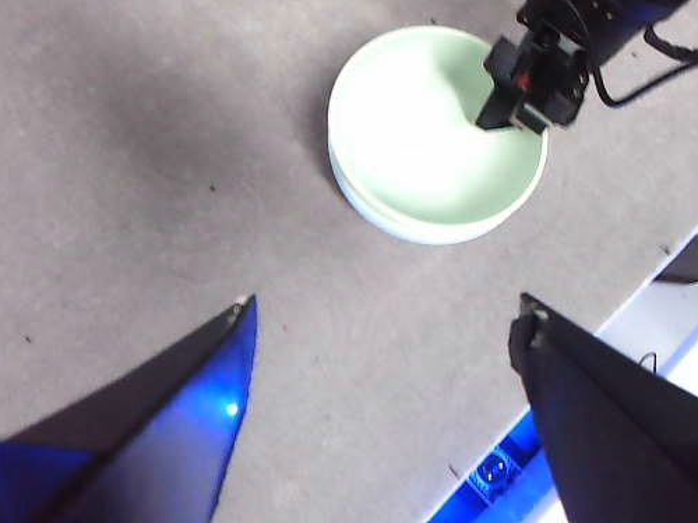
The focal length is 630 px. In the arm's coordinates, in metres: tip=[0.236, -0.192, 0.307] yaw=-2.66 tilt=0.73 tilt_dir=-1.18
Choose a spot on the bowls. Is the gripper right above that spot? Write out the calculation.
Bowls: at (412, 140)
Where the gripper would land: (351, 396)
Offset right in the image ≈ 0.039 m
Offset up in the image ≈ 0.169 m
Image right, in the arm's axes = (cos(yaw), sin(yaw)) = (cos(-2.66), sin(-2.66)) = (-0.886, -0.463)
Image up, in the arm's axes = (-sin(yaw), cos(yaw)) = (0.463, -0.886)
Move = offset right × image right + offset up × image up = 0.039 × (-0.886, -0.463) + 0.169 × (0.463, -0.886) = (0.044, -0.168) m
New position = tip + move = (0.236, -0.192) + (0.044, -0.168) = (0.280, -0.360) m
Length of the move = √(0.044² + (-0.168)²) = 0.174 m
Lined up (within 0.02 m)? 0.174 ≥ 0.02, so no
